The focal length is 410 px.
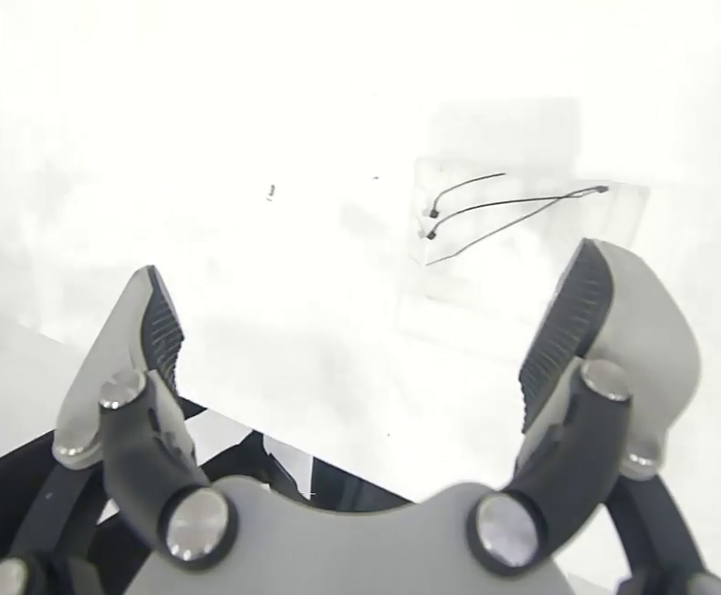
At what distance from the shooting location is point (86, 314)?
403mm

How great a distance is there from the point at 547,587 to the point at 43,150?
0.452 meters

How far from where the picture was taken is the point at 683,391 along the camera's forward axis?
7.9 centimetres

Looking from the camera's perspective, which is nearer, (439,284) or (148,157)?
(439,284)

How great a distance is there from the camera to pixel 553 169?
0.191m

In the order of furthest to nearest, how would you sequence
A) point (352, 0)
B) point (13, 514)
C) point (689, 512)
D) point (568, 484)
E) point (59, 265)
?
point (13, 514), point (59, 265), point (689, 512), point (352, 0), point (568, 484)

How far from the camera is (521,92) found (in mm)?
183

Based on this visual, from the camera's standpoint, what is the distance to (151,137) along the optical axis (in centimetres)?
28.6

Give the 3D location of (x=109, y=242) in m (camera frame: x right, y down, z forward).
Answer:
(-0.223, -0.051, 0.351)

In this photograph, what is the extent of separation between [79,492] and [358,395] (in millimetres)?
231

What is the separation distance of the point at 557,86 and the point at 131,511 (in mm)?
212

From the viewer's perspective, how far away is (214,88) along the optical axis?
0.249 metres

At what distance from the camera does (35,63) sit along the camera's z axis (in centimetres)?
30.6

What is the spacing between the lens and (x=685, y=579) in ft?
0.228

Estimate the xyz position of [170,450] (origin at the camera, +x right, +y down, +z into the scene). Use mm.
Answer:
(-34, 26, 75)

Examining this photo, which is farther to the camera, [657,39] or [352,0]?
[352,0]

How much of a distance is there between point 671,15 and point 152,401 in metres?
0.226

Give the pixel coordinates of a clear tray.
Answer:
(616, 206)
